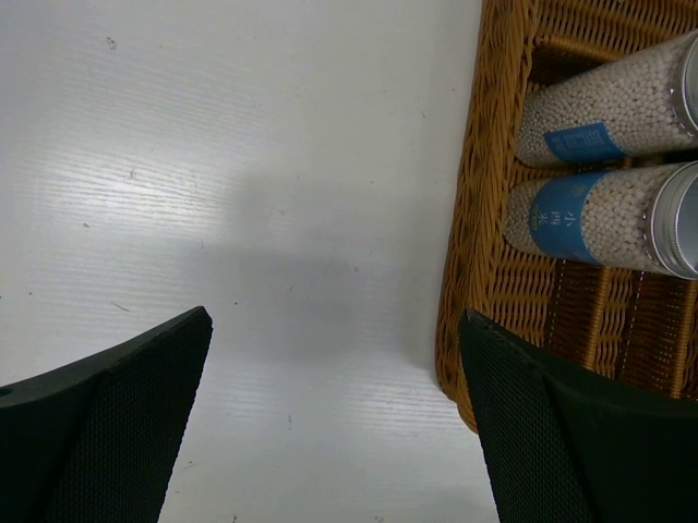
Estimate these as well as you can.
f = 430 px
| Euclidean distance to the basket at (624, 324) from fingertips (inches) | 13.6 |
